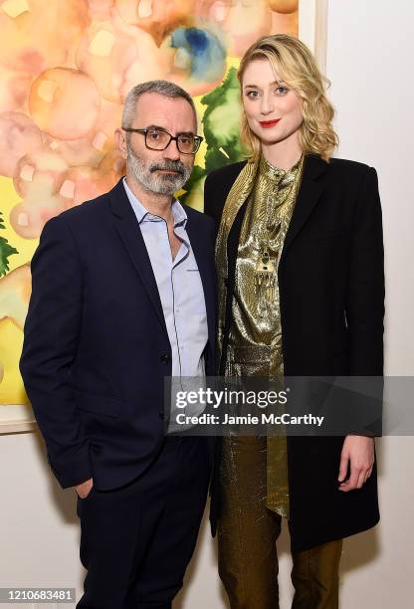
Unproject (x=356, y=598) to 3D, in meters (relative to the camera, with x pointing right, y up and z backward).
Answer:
(0.64, -1.25, -3.03)

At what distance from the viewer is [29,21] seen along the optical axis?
2.42 metres

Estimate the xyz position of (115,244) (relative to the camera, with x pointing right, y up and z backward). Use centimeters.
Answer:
(-26, 17, -204)

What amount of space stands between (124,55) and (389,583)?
2.41m

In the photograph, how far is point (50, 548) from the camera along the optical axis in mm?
2719

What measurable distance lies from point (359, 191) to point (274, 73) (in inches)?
17.6

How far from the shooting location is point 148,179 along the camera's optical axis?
6.83 ft

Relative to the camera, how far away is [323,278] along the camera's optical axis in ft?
7.11

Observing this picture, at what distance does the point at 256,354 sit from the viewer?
7.24ft

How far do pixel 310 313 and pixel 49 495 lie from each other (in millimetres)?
1258

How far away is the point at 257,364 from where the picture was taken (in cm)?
221

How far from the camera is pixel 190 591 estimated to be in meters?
2.89

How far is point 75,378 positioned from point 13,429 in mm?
647

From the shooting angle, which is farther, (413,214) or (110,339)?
(413,214)

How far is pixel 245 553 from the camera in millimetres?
2336

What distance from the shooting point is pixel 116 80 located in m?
2.54

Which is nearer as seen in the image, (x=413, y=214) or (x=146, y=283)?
(x=146, y=283)

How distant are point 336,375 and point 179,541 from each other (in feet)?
2.35

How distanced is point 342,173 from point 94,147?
0.91 metres

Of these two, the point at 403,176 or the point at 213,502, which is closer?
the point at 213,502

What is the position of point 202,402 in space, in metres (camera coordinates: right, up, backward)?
(-0.01, -0.30, -2.17)
